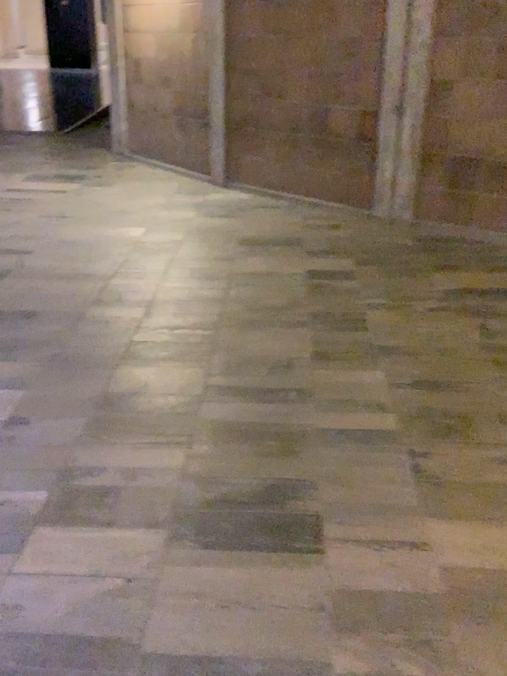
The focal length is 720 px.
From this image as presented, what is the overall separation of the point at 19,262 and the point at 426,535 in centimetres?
318

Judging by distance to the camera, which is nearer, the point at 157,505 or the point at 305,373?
the point at 157,505

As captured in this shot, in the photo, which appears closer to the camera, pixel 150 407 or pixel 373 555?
pixel 373 555

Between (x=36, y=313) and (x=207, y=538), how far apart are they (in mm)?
1998

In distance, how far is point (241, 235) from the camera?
4878 millimetres

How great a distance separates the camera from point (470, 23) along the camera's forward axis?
15.3 feet

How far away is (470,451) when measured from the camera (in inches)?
99.0

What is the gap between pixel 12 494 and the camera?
2.25 metres

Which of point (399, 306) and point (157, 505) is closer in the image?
point (157, 505)

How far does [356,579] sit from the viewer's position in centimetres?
192

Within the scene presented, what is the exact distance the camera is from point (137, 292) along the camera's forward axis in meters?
3.91

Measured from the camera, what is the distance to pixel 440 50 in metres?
4.83

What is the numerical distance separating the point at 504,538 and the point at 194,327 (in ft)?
6.12

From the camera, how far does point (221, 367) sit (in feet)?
10.2

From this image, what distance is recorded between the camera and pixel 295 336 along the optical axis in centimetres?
342

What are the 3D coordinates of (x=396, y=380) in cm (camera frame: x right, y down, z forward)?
(60, 18, 301)

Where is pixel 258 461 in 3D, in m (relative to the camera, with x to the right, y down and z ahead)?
(0.02, 0.42, 2.46)

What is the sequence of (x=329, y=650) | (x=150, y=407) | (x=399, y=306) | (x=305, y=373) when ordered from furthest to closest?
(x=399, y=306)
(x=305, y=373)
(x=150, y=407)
(x=329, y=650)

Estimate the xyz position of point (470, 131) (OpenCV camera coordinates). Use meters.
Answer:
(1.49, -1.42, 4.85)

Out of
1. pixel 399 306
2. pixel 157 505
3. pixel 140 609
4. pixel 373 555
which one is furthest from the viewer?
pixel 399 306

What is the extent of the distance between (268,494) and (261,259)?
7.95ft

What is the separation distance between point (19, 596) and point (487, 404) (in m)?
1.85

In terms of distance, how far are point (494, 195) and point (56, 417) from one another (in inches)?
137
